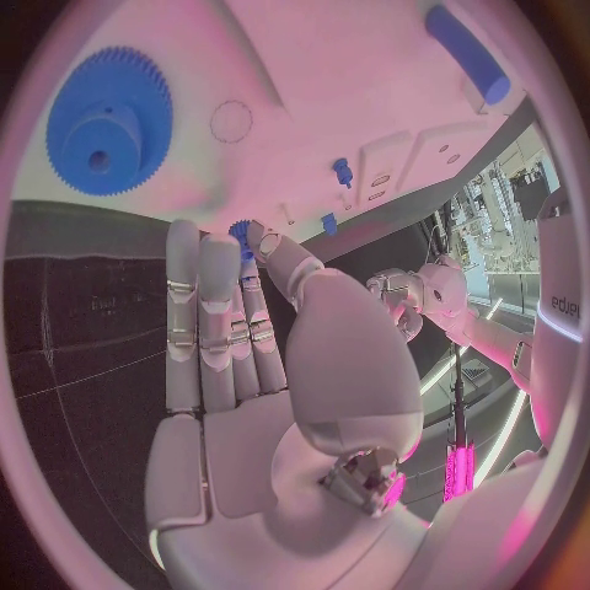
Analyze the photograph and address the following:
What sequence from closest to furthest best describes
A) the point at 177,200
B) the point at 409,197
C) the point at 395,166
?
the point at 177,200 < the point at 395,166 < the point at 409,197

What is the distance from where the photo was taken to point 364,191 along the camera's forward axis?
17.9 cm

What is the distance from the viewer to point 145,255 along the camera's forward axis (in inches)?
5.47

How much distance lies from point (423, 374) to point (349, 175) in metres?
1.594

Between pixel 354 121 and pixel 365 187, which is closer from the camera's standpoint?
pixel 354 121

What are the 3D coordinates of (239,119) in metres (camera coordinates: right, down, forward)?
(-0.028, -0.076, 0.069)

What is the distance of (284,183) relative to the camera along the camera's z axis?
13.8 cm

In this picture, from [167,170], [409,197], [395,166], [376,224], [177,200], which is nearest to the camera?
[167,170]

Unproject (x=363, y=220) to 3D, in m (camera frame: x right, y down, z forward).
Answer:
(0.156, -0.126, 0.321)

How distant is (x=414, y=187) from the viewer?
20.9 cm

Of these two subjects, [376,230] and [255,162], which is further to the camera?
[376,230]

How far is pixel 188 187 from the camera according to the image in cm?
9.7

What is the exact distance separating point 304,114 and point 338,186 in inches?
4.05

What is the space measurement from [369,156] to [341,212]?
4.85 inches

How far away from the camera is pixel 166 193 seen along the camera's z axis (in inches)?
3.54

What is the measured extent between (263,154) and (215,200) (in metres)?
0.053

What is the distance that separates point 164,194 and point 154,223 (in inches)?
1.29

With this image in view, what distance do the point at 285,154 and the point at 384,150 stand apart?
0.294 ft

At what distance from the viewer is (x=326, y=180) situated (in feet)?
0.500

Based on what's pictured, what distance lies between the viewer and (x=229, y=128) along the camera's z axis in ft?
0.234

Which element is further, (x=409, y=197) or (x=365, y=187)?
(x=409, y=197)

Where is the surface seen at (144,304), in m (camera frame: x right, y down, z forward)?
(-0.553, 0.029, 0.489)

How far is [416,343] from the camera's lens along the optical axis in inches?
41.13
